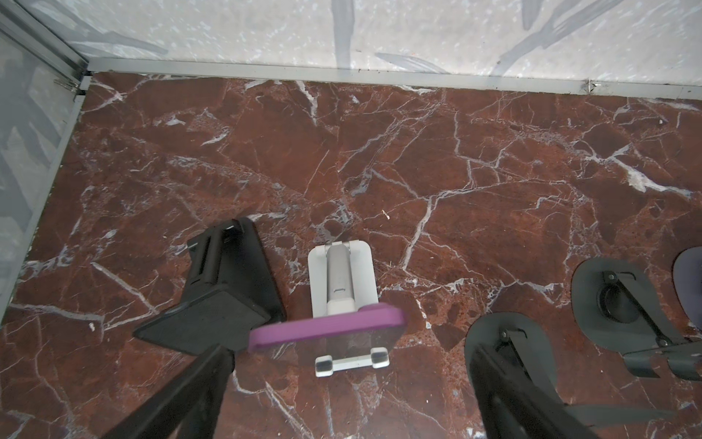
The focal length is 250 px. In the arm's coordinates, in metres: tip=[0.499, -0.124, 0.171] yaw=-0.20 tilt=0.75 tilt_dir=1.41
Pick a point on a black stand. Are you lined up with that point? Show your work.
Black stand: at (230, 300)
Where the gripper would land if lowered vertically: (349, 349)
Error right in the picture ≈ -0.085 m
Error up in the picture ≈ 0.020 m
Picture right, in the arm's axes = (cos(yaw), sin(yaw)) = (cos(-0.20), sin(-0.20)) = (0.980, -0.199)
Picture up, in the arm's axes = (-sin(yaw), cos(yaw)) = (0.199, 0.980)
Move = error right × picture right + error up × picture up = -0.085 × (0.980, -0.199) + 0.020 × (0.199, 0.980) = (-0.079, 0.037) m
Goal = tip + move = (0.499, -0.124) + (-0.079, 0.037) = (0.420, -0.087) m
Length of the move = √((-0.079)² + 0.037²) = 0.087 m
Lined up (within 0.02 m)? 0.087 ≥ 0.02, so no
